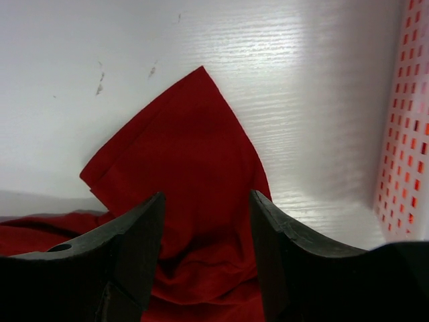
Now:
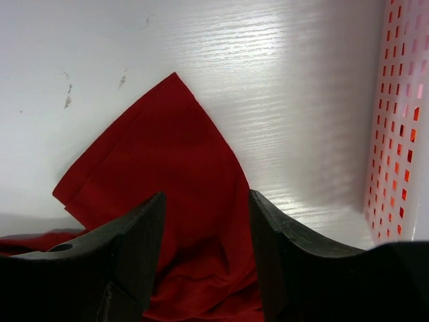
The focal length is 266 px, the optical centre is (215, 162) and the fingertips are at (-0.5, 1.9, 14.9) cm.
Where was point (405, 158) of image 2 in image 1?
[419, 151]
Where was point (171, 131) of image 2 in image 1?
[195, 121]
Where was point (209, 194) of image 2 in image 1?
[227, 183]
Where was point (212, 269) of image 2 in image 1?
[227, 256]
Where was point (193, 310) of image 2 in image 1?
[206, 295]
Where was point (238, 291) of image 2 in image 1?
[250, 279]
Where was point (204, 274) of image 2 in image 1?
[219, 260]
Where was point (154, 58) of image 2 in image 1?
[183, 52]
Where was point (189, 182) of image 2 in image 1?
[209, 170]
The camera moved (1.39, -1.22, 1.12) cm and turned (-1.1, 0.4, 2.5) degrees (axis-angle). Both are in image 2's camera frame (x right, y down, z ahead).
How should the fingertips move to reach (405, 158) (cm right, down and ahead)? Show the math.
Same point in image 1: (419, 151)
Lens distortion: small
Corrected for the turn = (419, 151) rotated by (1.1, -0.4, -2.5) degrees = (416, 137)
Disparity in y = 137 - 158 = -21 px
Pixels from centre = 137 - 162 = -25 px
Depth = (focal length × move down - pixels from centre × move ahead) / disparity = (266 × (-1.22) - (-25) × 1.12) / (-21) = (-324.52 - (-28)) / (-21) = -296.52 / (-21) = 14.1 cm
Right of the camera = (x - centre x) × depth / focal length = (405 - 215) × 14.1 / 266 = 10.1 cm
Down from the camera = (y - centre y) × depth / focal length = (158 - 162) × 14.1 / 266 = -0.2 cm
From the fingertips = (right, down, depth) - fingertips = (10.1, -0.2, 14.1) - (-0.5, 1.9, 14.9) = (10.6, -2.1, -0.8) cm
Is that point where the fingertips would close? no
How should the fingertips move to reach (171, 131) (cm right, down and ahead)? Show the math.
Same point in image 1: (195, 121)
Lens distortion: small
Corrected for the turn = (195, 121) rotated by (1.1, -0.4, -2.5) degrees = (191, 117)
Disparity in x = 191 - 171 = 20 px
Pixels from centre = 191 - 215 = -24 px
Depth = (focal length × move right - pixels from centre × move ahead) / disparity = (266 × 1.39 - (-24) × 1.12) / 20 = (369.74 - (-26.88)) / 20 = 396.62 / 20 = 19.8 cm
Right of the camera = (x - centre x) × depth / focal length = (171 - 215) × 19.8 / 266 = -3.3 cm
Down from the camera = (y - centre y) × depth / focal length = (131 - 162) × 19.8 / 266 = -2.3 cm
From the fingertips = (right, down, depth) - fingertips = (-3.3, -2.3, 19.8) - (-0.5, 1.9, 14.9) = (-2.8, -4.2, 4.9) cm
Is that point where the fingertips would close? no
